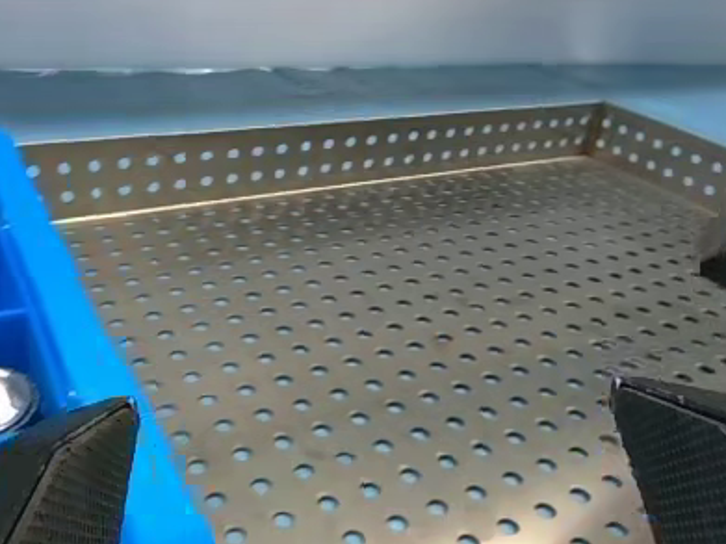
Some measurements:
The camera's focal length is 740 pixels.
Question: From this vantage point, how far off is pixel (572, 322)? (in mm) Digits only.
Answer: 339

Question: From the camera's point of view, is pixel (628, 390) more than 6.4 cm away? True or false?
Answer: True.

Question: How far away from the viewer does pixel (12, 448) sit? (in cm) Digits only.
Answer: 7.8

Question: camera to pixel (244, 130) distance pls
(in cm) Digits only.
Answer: 39.5

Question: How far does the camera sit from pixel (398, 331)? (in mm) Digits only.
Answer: 310

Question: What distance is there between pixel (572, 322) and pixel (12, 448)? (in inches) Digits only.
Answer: 11.5

